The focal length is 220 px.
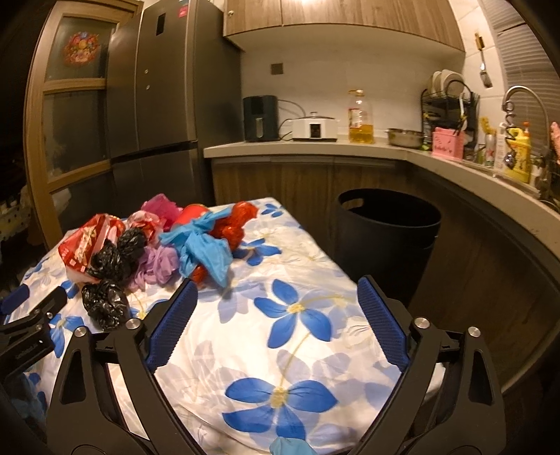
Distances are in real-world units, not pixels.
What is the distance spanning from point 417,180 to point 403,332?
87.2cm

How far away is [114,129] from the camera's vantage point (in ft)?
3.019

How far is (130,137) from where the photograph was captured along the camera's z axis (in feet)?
2.994

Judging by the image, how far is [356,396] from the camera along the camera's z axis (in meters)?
0.142

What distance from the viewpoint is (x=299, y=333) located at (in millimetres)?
214

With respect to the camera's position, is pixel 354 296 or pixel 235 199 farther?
pixel 235 199

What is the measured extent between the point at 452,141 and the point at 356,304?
840 mm

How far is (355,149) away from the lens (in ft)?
2.740

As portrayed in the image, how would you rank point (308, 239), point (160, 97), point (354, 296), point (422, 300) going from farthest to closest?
point (160, 97) > point (422, 300) > point (308, 239) > point (354, 296)

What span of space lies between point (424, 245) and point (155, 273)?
16.72 inches

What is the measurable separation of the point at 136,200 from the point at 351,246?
4.022 ft

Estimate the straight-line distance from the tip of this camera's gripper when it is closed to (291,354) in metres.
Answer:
0.118

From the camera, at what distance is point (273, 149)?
0.918m

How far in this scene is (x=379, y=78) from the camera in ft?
3.563

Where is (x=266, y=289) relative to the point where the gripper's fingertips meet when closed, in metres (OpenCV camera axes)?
(-0.016, 0.055, 0.150)

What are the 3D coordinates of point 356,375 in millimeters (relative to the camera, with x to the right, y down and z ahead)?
(79, 152, 160)

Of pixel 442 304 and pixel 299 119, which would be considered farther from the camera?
pixel 299 119

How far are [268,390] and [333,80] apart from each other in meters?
1.561

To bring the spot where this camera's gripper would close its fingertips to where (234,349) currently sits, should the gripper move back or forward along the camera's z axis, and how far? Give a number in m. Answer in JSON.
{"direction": "forward", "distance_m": 0.069}

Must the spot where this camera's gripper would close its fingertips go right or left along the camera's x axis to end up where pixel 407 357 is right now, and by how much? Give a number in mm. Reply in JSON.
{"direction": "right", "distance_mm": 46}

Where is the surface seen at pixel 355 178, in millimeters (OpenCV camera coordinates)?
(350, -198, 899)

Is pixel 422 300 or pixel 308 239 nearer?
pixel 308 239

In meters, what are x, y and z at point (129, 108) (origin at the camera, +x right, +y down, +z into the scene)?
(-0.820, -0.631, 0.843)

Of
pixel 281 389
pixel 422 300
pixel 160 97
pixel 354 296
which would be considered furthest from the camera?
pixel 160 97

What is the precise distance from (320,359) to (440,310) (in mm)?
524

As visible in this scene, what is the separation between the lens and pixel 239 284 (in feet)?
0.945

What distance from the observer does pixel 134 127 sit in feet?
2.895
